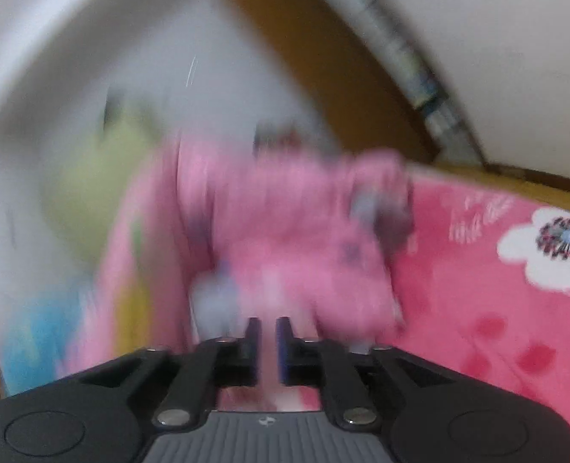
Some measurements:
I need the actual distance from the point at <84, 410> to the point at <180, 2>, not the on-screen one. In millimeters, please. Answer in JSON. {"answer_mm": 2871}
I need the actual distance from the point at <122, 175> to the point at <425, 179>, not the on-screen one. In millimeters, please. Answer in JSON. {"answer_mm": 1891}
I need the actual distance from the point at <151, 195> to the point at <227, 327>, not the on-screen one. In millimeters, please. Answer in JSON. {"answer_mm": 323}
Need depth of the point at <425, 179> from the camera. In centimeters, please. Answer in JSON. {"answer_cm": 94.9}
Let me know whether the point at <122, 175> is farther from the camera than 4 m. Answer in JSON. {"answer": false}
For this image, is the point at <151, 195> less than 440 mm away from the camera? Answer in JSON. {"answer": false}
